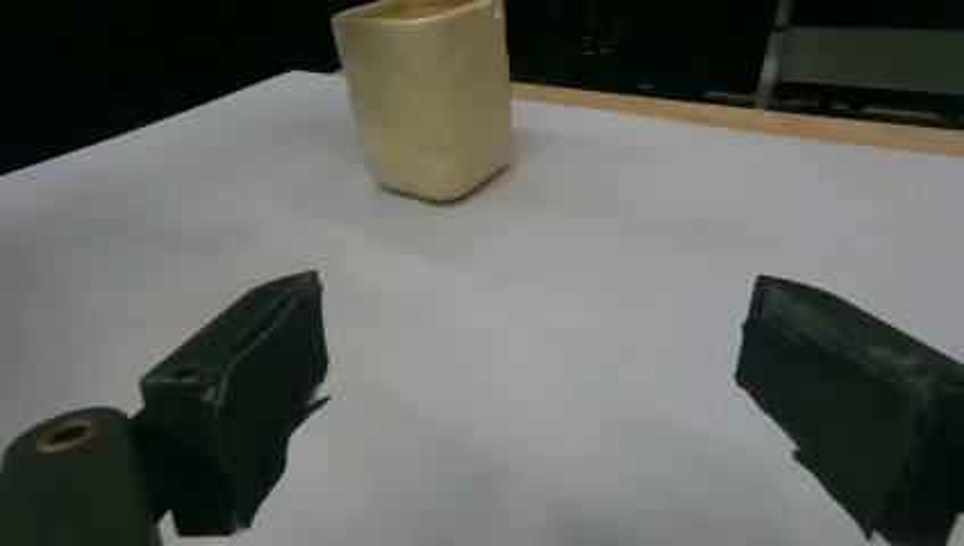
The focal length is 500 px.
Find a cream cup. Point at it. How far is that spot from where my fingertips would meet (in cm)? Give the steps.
Where the fingertips would meet: at (520, 301), depth ~ 11.2 cm
Cream cup: at (426, 96), depth ~ 27.2 cm
Forward = object depth - fingertip depth = 27.2 - 11.2 = 16.0 cm
Right of the fingertips ~ -3.9 cm
Down from the fingertips ~ -10.3 cm
Distance = sqrt(forward**2 + right**2 + down**2) = sqrt(16.0**2 + (-3.9)**2 + (-10.3)**2) = 19.4 cm
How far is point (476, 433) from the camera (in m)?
0.184
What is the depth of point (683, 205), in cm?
29.1
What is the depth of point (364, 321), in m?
0.241
